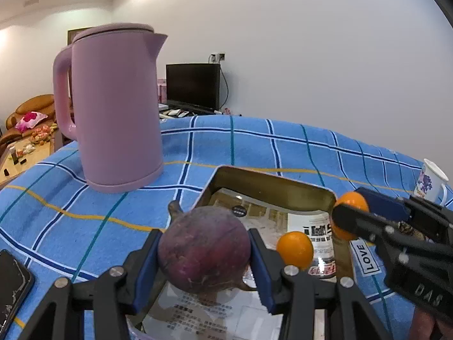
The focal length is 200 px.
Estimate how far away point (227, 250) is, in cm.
8.6
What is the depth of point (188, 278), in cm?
8.3
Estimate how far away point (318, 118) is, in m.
1.192
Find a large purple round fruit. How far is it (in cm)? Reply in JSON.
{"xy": [205, 248], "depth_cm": 8.4}
